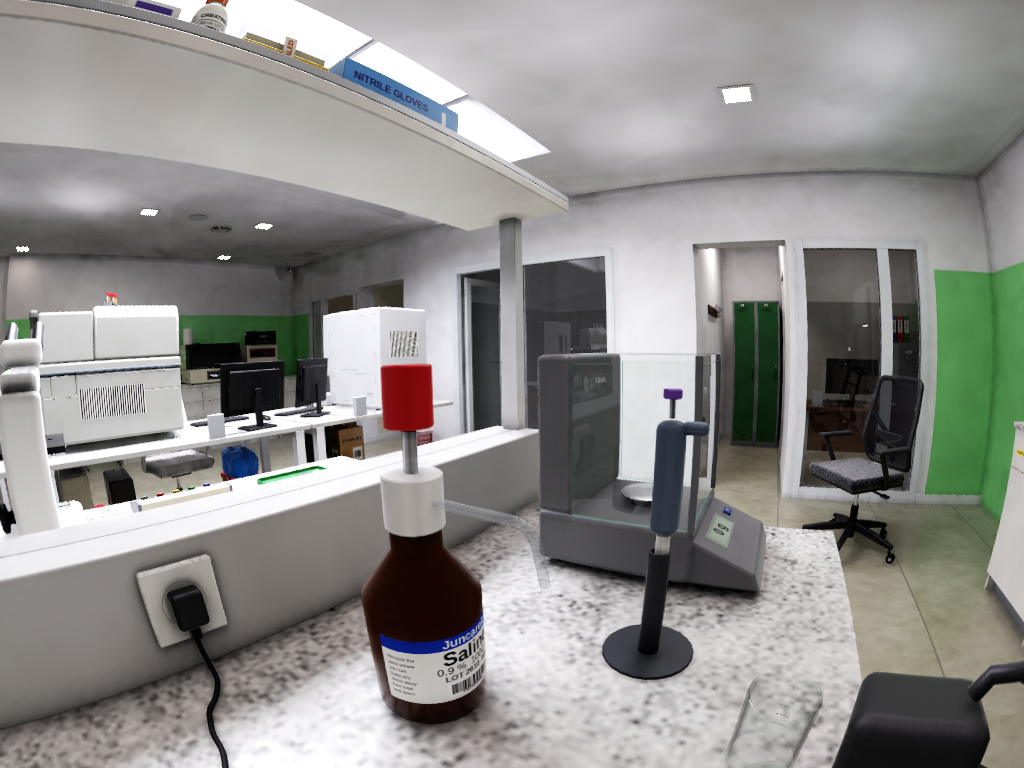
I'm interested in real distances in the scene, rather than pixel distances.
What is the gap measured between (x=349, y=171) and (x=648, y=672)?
0.76 m

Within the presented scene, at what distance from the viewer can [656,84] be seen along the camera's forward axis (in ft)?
6.60

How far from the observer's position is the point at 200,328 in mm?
5402

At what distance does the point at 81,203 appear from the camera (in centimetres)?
245.7

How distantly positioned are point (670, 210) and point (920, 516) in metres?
3.26

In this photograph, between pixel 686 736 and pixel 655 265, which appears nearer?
pixel 686 736

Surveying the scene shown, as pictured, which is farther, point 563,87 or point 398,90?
point 563,87

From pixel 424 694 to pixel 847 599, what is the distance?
0.52 metres

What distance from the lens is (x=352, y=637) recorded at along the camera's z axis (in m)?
0.44

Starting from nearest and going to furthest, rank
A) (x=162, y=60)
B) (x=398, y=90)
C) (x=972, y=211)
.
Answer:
(x=162, y=60)
(x=398, y=90)
(x=972, y=211)

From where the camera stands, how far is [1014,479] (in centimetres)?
116.2

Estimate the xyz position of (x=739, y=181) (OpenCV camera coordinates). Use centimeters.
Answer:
(190.1, -169.2, 318.4)

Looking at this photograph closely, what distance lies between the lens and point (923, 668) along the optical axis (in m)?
0.98

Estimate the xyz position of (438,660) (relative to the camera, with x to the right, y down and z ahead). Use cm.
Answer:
(-5.8, 21.8, 30.8)

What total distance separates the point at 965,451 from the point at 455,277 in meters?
5.24

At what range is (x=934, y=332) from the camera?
7.900 feet

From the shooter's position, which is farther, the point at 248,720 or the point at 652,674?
the point at 652,674

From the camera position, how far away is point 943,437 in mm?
2395

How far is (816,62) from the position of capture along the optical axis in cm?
149.0

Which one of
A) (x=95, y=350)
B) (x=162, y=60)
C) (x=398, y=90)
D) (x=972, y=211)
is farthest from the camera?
(x=972, y=211)

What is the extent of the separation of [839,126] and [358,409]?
12.500ft

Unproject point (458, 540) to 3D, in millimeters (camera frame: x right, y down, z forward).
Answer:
(-88, 258, 712)

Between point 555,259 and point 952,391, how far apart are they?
3757 mm
